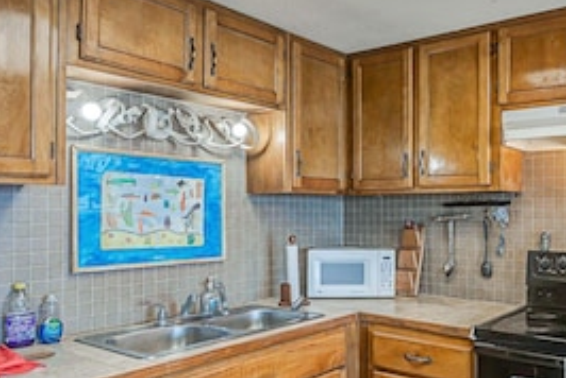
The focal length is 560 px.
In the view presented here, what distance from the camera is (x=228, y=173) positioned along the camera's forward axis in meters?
2.80

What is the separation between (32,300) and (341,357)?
3.79ft

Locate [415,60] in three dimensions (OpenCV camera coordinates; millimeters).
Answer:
(659, -627, 2643)

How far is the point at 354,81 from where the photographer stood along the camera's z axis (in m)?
2.93

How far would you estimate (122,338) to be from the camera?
2295 millimetres

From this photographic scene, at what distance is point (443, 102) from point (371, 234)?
37.7 inches

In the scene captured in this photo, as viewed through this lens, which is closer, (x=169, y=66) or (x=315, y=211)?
(x=169, y=66)

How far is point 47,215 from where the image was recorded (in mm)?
2259

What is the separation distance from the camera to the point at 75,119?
229 centimetres

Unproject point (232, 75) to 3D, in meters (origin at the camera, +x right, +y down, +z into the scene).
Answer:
(-0.18, -0.47, 2.43)

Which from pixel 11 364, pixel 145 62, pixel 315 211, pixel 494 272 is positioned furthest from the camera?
pixel 315 211

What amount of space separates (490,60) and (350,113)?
844 millimetres

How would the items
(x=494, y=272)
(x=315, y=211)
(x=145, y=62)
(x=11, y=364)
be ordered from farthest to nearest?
(x=315, y=211) → (x=494, y=272) → (x=145, y=62) → (x=11, y=364)

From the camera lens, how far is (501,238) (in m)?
2.59

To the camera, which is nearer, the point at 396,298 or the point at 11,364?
the point at 11,364

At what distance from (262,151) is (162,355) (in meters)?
1.17

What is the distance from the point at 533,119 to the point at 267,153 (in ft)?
4.10

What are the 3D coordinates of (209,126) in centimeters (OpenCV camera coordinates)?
(-29, -28, 268)

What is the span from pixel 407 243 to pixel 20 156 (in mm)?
1790

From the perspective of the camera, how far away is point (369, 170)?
2844 millimetres

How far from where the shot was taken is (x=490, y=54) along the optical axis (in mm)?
2352

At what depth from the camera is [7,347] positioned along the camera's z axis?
202 centimetres

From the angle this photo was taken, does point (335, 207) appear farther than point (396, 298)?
Yes
